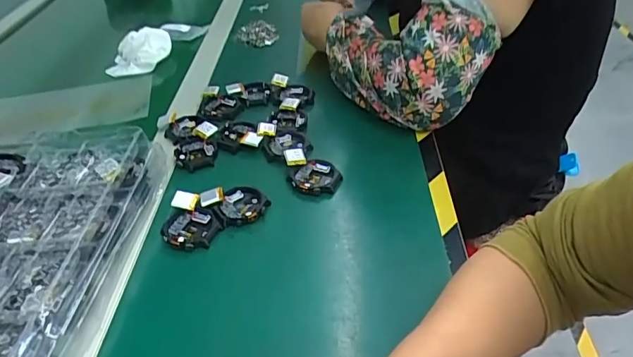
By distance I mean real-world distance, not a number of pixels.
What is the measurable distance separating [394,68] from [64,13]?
0.93 meters

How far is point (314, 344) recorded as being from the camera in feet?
1.22

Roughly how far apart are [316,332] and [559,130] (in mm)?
567

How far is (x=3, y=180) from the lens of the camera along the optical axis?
473mm

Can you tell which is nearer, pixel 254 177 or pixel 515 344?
pixel 515 344

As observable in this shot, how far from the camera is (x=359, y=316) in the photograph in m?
0.39

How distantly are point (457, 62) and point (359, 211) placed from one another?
0.20 meters

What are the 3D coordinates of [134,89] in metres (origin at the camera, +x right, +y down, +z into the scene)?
(-0.262, -0.127, 0.688)

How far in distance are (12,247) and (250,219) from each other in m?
0.21

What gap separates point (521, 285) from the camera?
0.33 metres

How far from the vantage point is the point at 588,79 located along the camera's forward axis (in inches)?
27.93

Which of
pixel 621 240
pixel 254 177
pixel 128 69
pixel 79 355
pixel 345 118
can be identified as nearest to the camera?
pixel 621 240

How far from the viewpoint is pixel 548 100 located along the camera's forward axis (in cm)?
68.6

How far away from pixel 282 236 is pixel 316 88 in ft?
0.84

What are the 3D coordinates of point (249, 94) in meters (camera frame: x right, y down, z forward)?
(-0.089, -0.112, 0.639)

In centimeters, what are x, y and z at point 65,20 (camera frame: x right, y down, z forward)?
(-59.3, -37.5, 113.3)

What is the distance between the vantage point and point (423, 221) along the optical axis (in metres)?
0.48

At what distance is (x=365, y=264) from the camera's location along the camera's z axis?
43.2 cm

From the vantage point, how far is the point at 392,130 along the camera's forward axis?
0.58 m

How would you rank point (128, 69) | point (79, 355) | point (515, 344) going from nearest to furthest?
point (515, 344)
point (79, 355)
point (128, 69)

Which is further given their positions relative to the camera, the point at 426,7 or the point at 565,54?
the point at 565,54

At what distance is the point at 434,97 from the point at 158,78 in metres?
0.45

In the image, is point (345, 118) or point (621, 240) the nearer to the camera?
point (621, 240)
